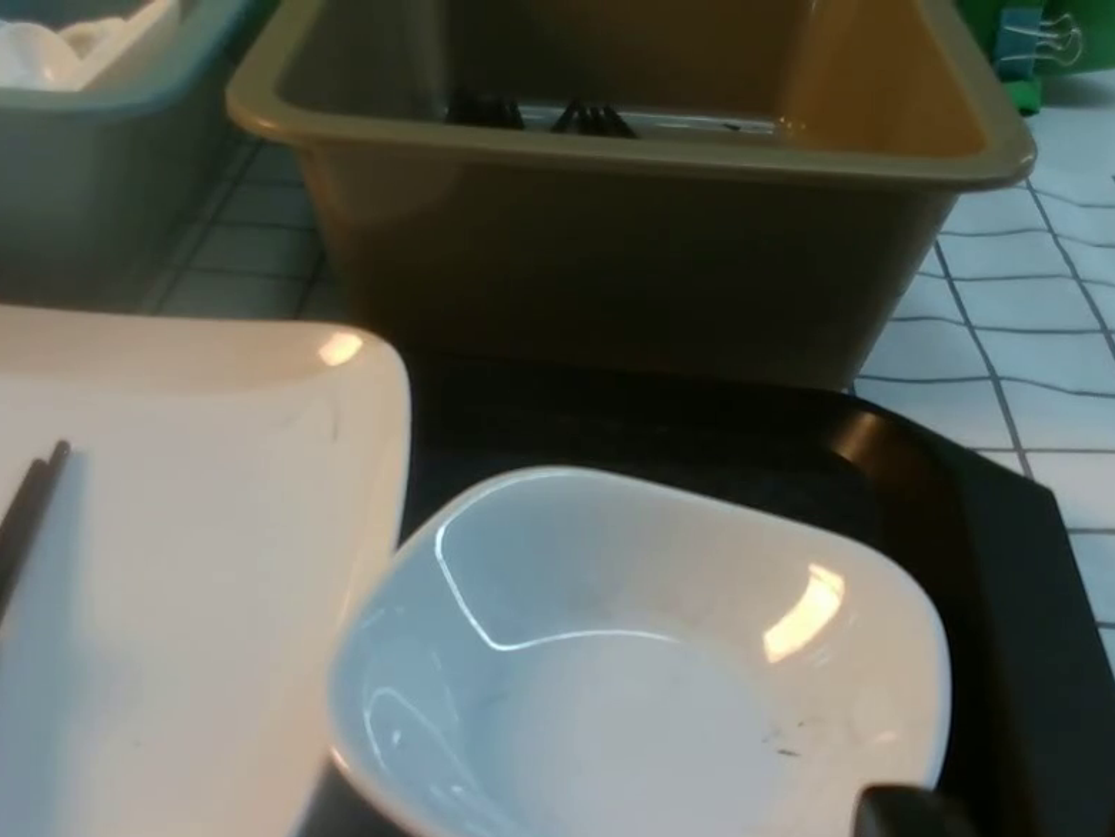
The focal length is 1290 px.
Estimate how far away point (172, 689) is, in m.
0.302
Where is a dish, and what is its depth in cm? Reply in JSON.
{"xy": [618, 699], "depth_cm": 31.3}
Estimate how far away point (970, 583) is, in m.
0.327
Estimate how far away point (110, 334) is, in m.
0.402
